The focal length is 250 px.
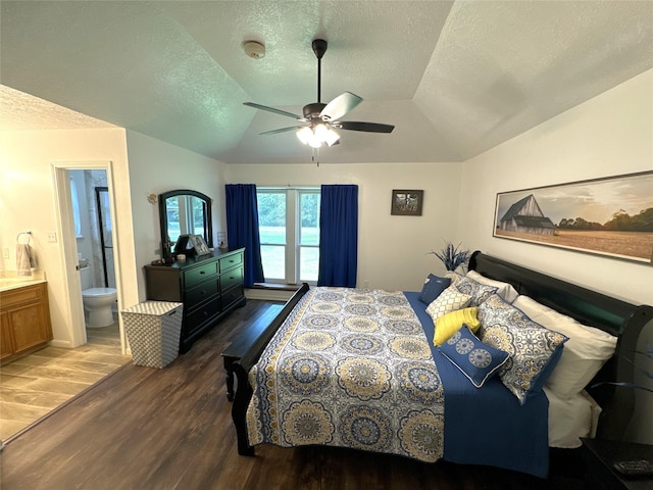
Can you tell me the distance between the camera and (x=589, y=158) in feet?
5.80

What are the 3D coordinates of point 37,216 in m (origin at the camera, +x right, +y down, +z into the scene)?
(-3.23, -0.31, 2.81)

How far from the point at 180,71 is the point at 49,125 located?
1574 mm

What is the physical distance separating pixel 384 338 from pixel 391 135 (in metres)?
2.83

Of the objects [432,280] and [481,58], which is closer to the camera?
[481,58]

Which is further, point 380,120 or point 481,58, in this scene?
point 380,120

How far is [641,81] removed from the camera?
4.77 ft

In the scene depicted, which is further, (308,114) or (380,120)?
(380,120)

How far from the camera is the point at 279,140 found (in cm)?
385

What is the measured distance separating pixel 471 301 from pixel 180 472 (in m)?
2.51

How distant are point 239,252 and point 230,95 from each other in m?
2.33

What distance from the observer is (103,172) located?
3975 mm

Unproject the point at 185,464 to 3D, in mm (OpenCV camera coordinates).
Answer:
(-928, 1445, 1655)

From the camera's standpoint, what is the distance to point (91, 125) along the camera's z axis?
252 cm

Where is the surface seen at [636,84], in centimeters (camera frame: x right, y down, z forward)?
(182, -94, 148)

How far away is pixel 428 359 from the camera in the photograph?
1739mm

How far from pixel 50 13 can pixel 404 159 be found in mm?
3895

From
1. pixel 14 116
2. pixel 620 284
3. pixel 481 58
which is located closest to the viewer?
pixel 620 284

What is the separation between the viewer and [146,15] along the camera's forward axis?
1.64 m

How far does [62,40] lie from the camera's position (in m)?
1.62

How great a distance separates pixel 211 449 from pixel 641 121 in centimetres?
339

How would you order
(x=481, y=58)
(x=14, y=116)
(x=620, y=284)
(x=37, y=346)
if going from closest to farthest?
1. (x=620, y=284)
2. (x=481, y=58)
3. (x=14, y=116)
4. (x=37, y=346)

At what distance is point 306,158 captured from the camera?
4.27 m
